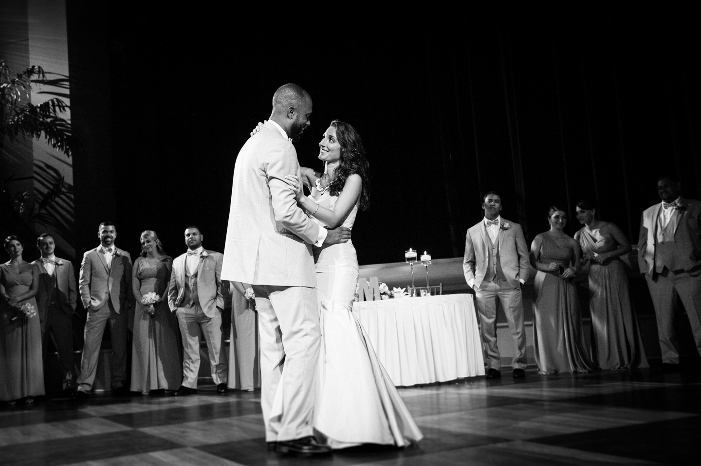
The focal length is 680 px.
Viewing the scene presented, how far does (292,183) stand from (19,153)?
739 centimetres

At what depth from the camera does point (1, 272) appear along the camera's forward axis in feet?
22.3

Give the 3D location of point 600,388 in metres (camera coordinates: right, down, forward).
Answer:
(1.75, 1.09, 4.75)

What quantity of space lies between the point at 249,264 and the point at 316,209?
403mm

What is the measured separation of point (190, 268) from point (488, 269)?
2.96 meters

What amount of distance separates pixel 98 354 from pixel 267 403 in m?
4.58

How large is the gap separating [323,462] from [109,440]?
1.56m

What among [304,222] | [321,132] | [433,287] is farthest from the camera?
[321,132]

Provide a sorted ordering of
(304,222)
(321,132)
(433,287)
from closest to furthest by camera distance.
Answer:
1. (304,222)
2. (433,287)
3. (321,132)

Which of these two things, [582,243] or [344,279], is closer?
[344,279]

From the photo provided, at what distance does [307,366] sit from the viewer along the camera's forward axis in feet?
9.33

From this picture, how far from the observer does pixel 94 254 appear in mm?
7035

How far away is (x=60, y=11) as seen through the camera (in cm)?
898

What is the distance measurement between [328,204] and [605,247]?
401 cm

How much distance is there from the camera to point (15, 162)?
29.3 feet

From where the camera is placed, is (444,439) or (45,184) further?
(45,184)

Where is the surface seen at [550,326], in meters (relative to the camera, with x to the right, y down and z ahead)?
(1.89, 0.88, 6.40)

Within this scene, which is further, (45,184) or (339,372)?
(45,184)

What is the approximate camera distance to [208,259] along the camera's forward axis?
6.85 metres

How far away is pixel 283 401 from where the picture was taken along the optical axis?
9.21 feet

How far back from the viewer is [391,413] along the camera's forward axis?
286 centimetres

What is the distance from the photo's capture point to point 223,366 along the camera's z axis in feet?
22.1

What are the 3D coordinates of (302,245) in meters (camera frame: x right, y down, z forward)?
(-0.21, 0.06, 2.93)
